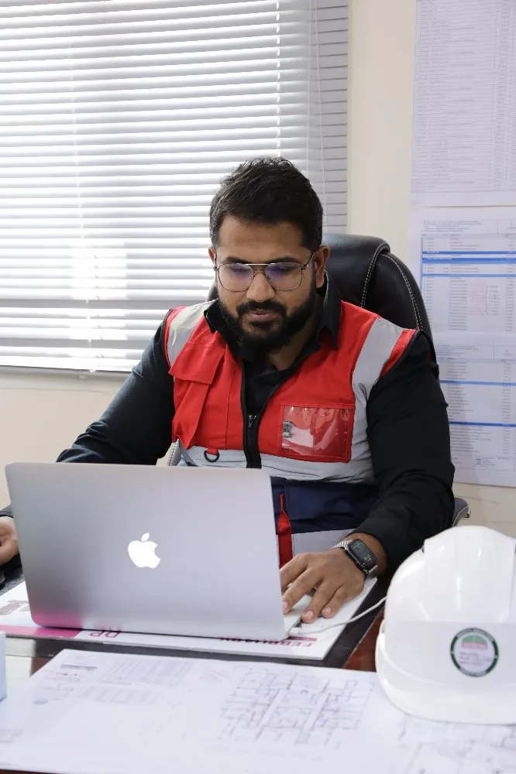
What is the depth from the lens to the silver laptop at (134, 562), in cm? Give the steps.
Edge pixels: (20, 545), (278, 556)
True size parallel to the image plane: about 27.2 cm
Size in pixels = sqrt((278 - 20)^2 + (556 - 545)^2) = 258 px
Focal length: about 1860 px
Distance from the camera = focal length * true size / size in pixels = 1860 * 27.2 / 258 = 196.1 cm
